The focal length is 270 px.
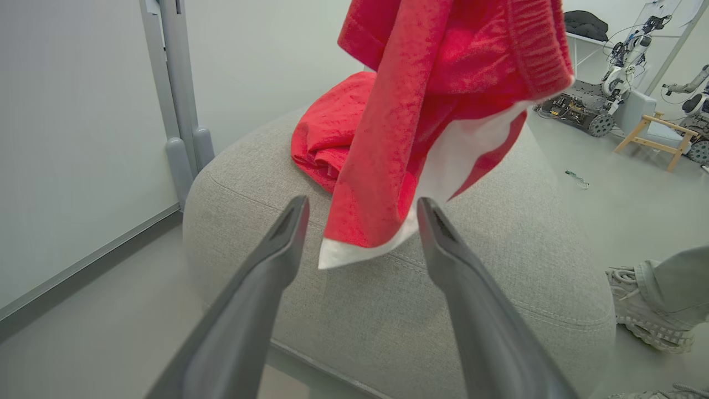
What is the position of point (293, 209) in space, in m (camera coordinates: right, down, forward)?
(-0.022, 0.007, 0.097)

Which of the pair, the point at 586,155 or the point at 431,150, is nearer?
the point at 431,150

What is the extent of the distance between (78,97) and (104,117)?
0.046 meters

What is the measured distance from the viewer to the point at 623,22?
2288 millimetres

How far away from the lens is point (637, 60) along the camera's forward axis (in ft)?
5.485

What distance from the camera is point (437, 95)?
5.35 inches

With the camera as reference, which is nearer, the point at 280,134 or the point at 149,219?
the point at 280,134

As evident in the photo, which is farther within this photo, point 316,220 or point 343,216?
point 316,220

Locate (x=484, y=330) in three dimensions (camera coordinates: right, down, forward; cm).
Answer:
(2.9, 3.2, 6.1)

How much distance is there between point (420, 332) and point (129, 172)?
558 mm

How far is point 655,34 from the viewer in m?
1.485

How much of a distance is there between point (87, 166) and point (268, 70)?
472mm

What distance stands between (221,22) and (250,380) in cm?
67.9

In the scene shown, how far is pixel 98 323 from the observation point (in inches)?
17.48

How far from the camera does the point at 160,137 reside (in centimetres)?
52.2

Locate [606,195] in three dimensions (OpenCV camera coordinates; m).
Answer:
(1.240, 0.026, 1.313)

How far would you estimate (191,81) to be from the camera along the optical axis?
1.779 ft

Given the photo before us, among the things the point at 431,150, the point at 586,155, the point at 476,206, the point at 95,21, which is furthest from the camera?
the point at 586,155

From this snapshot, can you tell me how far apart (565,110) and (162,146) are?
8.695ft

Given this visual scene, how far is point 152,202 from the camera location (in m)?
0.553

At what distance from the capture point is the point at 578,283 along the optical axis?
27.4cm

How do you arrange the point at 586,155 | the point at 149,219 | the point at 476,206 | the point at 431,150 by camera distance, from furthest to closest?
the point at 586,155 > the point at 149,219 > the point at 476,206 > the point at 431,150

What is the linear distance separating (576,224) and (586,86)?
239.6 centimetres
